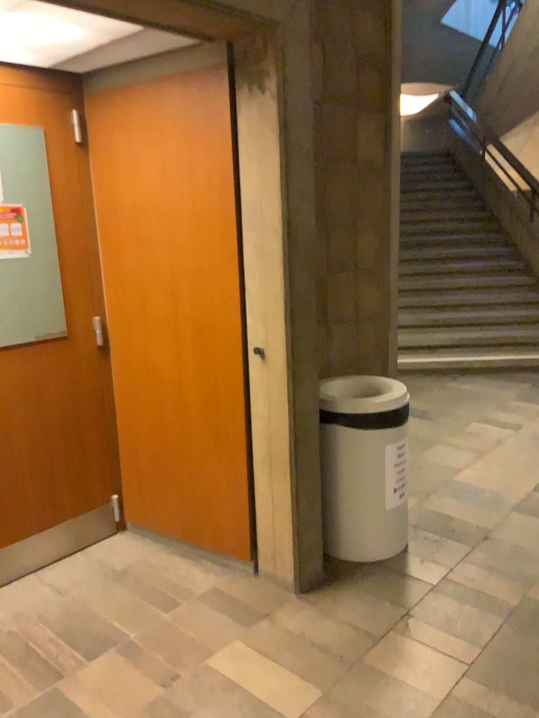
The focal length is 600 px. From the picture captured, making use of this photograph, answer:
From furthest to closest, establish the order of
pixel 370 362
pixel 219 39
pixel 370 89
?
pixel 370 362, pixel 370 89, pixel 219 39

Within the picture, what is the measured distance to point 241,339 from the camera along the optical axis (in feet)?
7.77

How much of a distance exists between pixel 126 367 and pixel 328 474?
1025 millimetres

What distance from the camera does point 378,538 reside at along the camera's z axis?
2635 millimetres

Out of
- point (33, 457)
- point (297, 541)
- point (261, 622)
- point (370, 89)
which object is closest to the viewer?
point (261, 622)

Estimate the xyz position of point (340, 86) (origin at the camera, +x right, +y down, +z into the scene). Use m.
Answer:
(0.33, -1.22, 2.77)

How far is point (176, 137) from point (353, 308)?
4.16ft

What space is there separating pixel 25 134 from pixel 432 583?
244cm

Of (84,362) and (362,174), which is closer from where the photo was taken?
(84,362)

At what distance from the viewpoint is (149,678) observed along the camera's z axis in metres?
2.00

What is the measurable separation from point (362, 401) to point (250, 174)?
3.39ft

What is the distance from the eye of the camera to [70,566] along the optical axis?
2666mm

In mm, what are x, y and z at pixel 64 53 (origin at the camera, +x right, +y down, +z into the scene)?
(-742, -1085, 2186)

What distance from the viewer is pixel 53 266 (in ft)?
8.33

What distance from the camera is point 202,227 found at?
2361mm

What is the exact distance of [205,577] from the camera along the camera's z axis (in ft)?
8.33

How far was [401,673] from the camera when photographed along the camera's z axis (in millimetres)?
1980

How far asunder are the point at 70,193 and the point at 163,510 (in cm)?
147

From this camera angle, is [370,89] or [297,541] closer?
[297,541]

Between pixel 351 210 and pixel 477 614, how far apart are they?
1.87 metres

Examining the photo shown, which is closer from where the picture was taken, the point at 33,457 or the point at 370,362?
the point at 33,457

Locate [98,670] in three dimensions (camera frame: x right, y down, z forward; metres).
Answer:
(-0.58, 1.09, 2.05)

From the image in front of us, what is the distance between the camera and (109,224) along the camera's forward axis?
2643 millimetres
